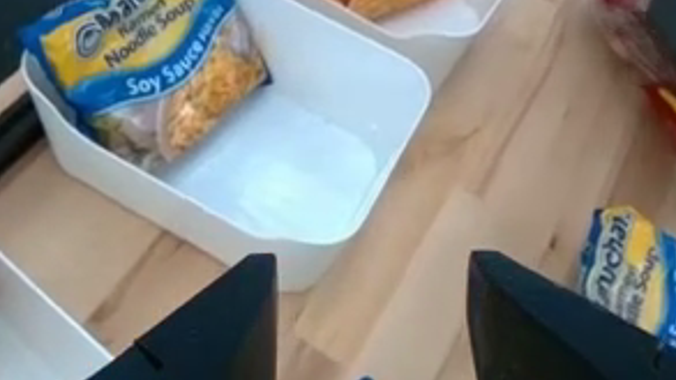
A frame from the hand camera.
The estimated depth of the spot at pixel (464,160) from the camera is 514 millimeters.
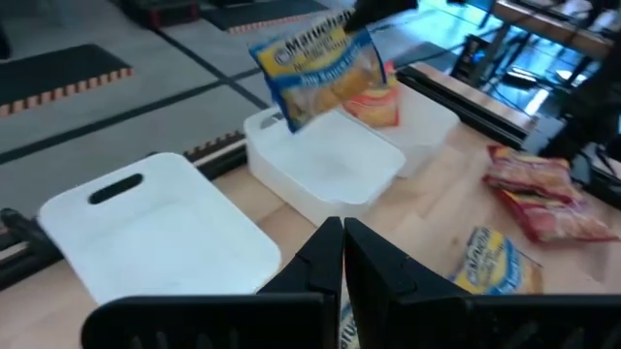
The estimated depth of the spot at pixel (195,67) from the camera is 2289 millimeters.
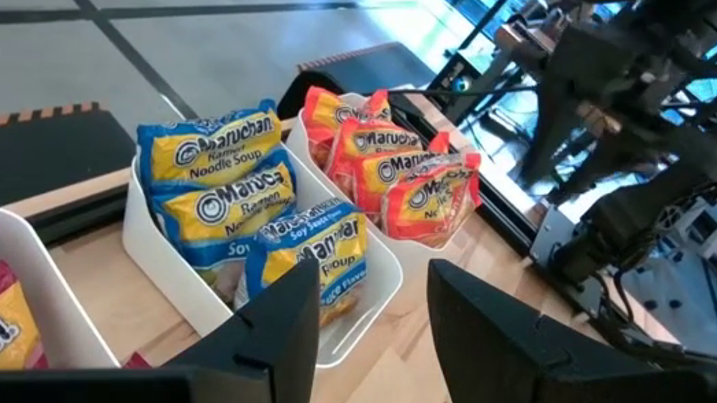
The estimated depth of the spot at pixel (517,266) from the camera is 650 millimeters.
